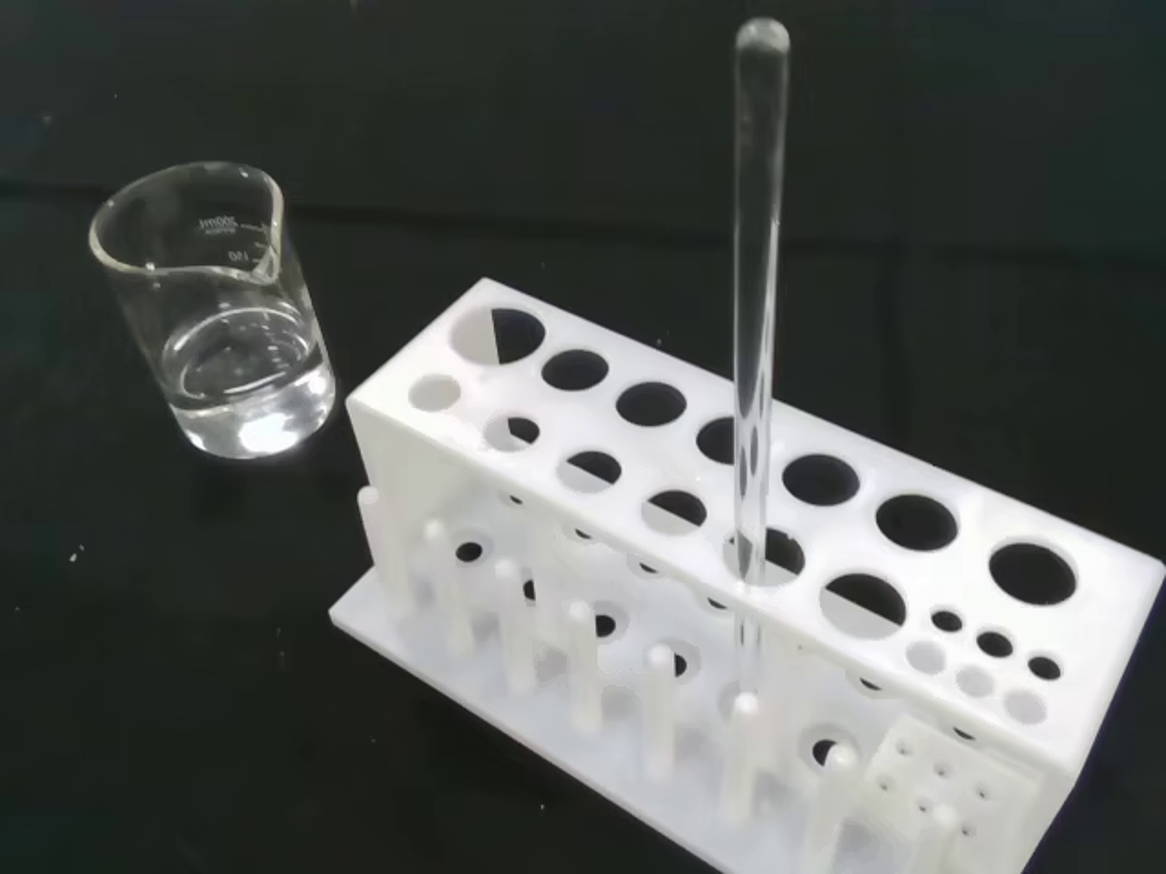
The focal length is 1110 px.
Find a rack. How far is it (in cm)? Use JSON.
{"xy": [602, 527], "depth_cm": 30.7}
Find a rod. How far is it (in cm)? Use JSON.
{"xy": [756, 328], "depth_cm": 21.4}
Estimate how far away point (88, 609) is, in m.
0.406
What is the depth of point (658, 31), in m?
0.674
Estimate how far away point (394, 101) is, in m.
0.635
